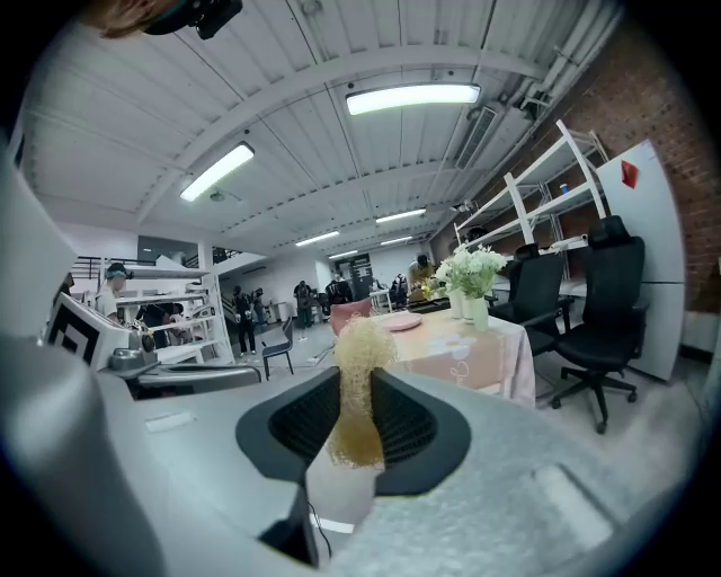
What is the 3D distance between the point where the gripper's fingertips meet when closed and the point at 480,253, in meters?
0.585

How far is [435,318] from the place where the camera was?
0.869m

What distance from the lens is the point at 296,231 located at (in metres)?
4.444

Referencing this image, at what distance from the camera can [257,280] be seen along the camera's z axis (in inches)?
191.04

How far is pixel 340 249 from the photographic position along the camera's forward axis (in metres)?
4.950

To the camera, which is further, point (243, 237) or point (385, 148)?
point (243, 237)

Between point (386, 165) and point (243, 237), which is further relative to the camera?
point (243, 237)

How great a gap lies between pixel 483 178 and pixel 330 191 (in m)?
2.956

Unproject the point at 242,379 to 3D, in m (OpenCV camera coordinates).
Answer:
(-0.101, 0.085, 0.122)

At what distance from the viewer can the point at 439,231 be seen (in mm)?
4697

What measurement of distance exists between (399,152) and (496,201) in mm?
1601

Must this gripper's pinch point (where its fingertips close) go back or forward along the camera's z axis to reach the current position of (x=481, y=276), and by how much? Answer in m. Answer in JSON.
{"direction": "forward", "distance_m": 0.399}

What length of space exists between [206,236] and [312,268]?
275.8cm

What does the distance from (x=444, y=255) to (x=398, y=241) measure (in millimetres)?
1485

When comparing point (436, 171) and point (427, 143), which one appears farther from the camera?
point (436, 171)

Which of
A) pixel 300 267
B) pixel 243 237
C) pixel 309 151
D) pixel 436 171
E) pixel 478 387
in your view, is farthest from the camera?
pixel 300 267

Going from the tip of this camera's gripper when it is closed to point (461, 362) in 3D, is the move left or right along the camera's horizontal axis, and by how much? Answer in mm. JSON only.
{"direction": "right", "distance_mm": 336}

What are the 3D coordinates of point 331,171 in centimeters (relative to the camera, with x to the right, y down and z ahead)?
(-40.9, -180.1, 243.8)

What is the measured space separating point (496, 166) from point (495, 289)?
2091mm

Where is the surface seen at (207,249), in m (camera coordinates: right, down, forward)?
(-3.150, -0.716, 2.871)

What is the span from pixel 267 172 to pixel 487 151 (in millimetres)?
3248

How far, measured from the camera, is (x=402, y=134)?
1.829m

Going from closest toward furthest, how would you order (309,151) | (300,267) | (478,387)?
1. (478,387)
2. (309,151)
3. (300,267)

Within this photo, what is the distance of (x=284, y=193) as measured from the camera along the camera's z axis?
2.672 meters

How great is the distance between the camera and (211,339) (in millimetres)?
2505

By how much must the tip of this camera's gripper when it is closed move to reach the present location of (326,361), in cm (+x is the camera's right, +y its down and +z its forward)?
(-47.4, 115.2, 237.0)

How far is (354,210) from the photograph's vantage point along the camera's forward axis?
156.16 inches
